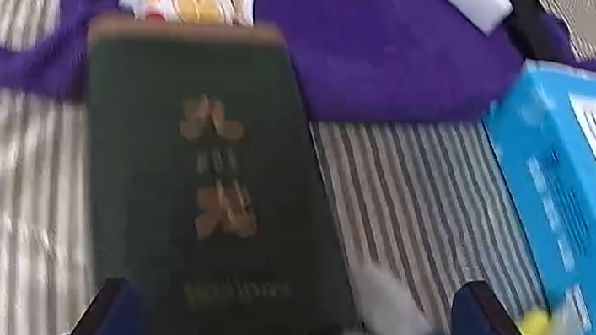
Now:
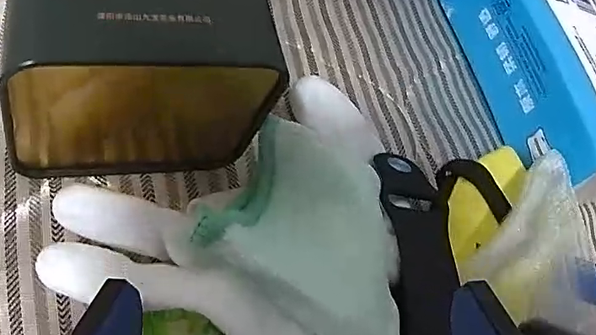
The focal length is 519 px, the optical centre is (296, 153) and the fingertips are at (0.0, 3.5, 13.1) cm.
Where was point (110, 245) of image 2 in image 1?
out of view
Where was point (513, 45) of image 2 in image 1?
[559, 202]
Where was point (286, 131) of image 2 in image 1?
out of view
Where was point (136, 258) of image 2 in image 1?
out of view
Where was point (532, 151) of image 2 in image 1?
[569, 301]
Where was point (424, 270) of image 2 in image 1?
out of view
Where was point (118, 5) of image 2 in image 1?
[201, 274]
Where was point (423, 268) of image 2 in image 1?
out of view
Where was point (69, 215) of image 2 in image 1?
out of view
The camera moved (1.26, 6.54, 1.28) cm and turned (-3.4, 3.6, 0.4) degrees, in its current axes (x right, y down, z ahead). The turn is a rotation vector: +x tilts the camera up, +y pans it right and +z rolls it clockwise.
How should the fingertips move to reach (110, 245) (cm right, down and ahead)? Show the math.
Match in image 1: out of view, so can't triangulate
Estimated depth ≈ 14.4 cm
Right of the camera ≈ -5.5 cm
Down from the camera ≈ 2.7 cm
From the fingertips = (right, down, depth) − fingertips = (-5.5, 2.7, 14.4) − (0.0, 3.5, 13.1) = (-5.5, -0.8, 1.3) cm
If I closed now, would that point be between the fingertips? no
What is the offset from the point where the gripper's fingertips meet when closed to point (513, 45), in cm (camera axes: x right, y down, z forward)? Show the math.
Match in image 1: (559, 202)
Lens distortion: too large to triangulate
Estimated depth ≈ 24.5 cm
Right of the camera ≈ 11.1 cm
Down from the camera ≈ -5.5 cm
From the fingertips = (right, down, depth) − fingertips = (11.1, -5.5, 24.5) − (0.0, 3.5, 13.1) = (11.1, -9.0, 11.4) cm
If I closed now, would that point be between the fingertips? no
